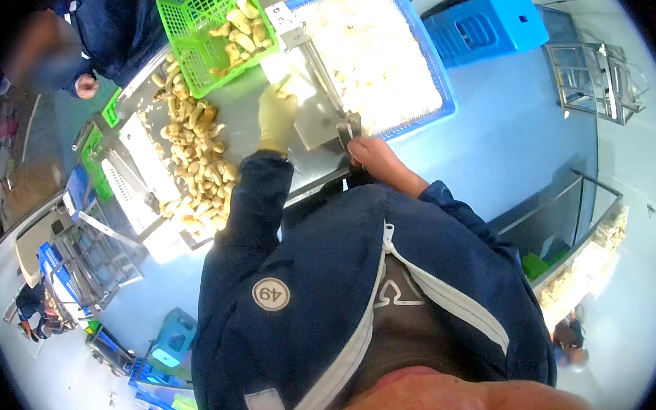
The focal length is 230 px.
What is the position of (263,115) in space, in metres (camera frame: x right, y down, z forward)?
(-0.127, -0.175, 0.421)

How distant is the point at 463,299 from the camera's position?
0.421 ft

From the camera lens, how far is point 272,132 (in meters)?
0.403

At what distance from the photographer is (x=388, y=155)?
1.342ft

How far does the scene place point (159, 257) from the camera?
93.6 centimetres

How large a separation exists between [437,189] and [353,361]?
12.79 inches

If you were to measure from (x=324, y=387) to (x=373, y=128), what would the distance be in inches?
29.37

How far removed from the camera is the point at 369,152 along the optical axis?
410 millimetres

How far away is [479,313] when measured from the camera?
12.0cm

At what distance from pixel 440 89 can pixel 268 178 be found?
68.3 cm

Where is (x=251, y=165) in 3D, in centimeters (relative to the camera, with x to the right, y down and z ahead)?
(-12.9, -6.7, 37.6)

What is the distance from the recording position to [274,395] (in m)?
0.114

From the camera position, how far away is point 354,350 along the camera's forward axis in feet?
0.415

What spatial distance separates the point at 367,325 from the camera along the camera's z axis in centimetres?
13.9

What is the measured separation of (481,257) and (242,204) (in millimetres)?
340

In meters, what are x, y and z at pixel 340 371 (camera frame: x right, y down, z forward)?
(0.007, 0.104, 0.119)
